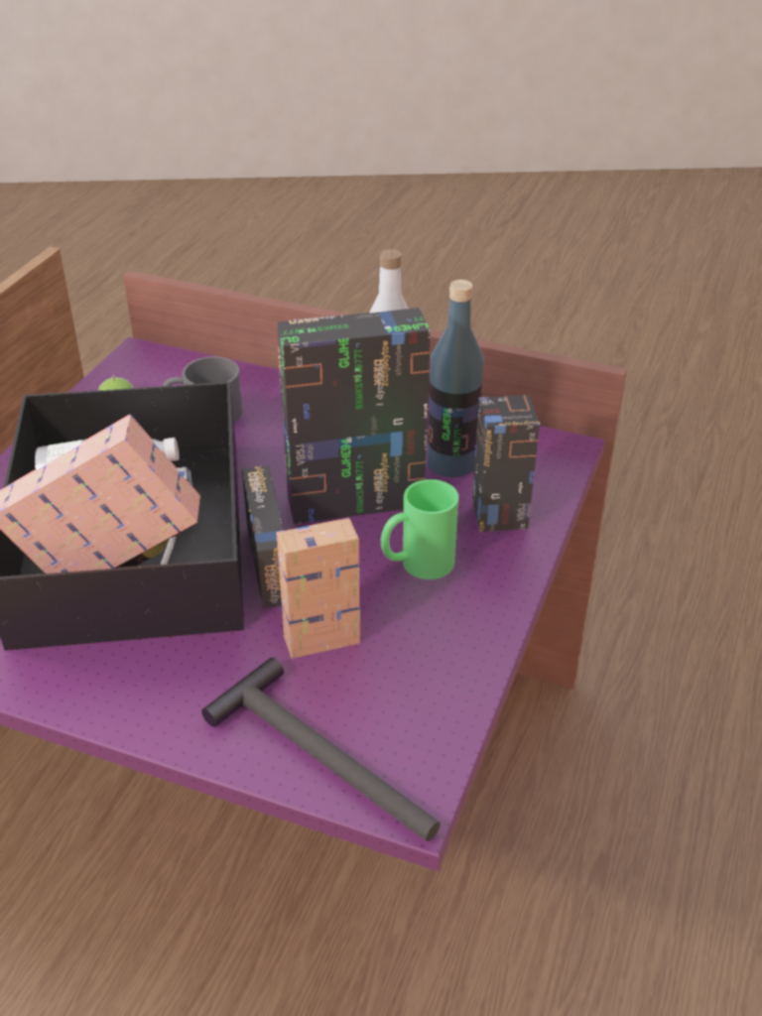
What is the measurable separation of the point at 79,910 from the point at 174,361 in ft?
2.998

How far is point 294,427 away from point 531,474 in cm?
32.9

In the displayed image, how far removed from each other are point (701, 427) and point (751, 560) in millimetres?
500

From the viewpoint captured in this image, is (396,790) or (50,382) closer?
(396,790)

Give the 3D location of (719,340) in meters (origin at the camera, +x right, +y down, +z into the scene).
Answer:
(0.948, -0.468, 3.195)

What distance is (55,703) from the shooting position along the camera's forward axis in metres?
1.366

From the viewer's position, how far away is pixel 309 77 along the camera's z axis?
151.27 inches

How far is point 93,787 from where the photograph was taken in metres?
2.012

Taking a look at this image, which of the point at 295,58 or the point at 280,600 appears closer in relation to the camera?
the point at 280,600

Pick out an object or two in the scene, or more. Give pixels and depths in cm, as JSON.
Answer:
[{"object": "box", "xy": [98, 502], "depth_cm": 138.4}]

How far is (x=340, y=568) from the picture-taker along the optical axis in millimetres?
1355

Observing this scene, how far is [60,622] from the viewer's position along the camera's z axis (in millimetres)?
1415

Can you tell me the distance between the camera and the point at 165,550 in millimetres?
1578

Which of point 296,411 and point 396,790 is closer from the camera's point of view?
point 396,790

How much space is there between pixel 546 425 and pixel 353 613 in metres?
0.596

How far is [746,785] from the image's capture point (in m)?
2.020

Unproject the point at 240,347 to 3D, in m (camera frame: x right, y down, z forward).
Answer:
(-0.244, -0.279, 1.986)

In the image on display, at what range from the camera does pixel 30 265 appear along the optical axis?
1928mm
